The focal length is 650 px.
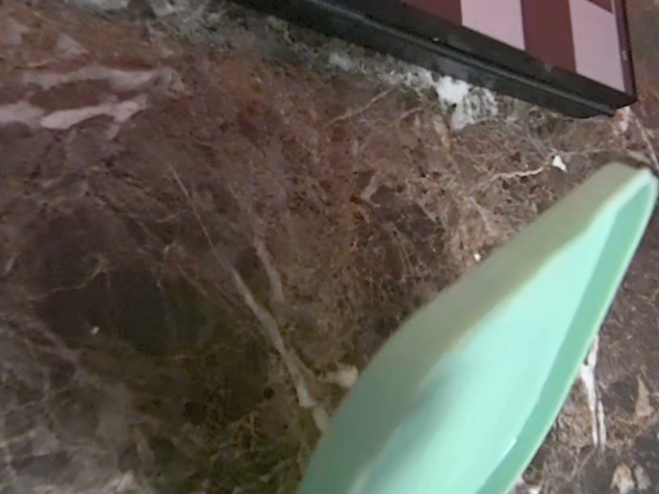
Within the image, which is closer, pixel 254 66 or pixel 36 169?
pixel 36 169

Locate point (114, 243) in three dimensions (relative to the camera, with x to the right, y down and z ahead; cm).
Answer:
(-5.2, -0.1, 15.6)

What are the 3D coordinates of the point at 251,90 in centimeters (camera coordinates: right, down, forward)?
(-2.3, -4.3, 18.6)

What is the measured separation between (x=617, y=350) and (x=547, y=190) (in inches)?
2.78

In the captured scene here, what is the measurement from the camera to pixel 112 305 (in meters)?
0.15

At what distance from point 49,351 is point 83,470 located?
0.085 ft

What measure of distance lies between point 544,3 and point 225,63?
0.13 metres

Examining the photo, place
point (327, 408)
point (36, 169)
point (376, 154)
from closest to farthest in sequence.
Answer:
point (36, 169), point (327, 408), point (376, 154)

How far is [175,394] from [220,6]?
10.2cm

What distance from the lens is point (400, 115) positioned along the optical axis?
223mm

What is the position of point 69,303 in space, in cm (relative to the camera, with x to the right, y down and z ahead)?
(-6.0, 1.2, 14.8)

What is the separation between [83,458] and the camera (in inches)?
5.75

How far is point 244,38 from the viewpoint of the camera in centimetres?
18.7

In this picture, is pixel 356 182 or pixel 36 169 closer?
pixel 36 169

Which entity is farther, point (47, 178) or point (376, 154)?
point (376, 154)

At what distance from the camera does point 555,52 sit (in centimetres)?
23.4

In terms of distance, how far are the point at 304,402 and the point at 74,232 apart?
0.08 m

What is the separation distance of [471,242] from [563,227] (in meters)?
0.11

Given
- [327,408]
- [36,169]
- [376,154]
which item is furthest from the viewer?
[376,154]

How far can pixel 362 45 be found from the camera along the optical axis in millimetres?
215

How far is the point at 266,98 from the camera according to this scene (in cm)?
18.9

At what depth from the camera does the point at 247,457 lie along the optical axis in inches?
6.71

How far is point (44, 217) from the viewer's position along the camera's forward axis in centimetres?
14.7
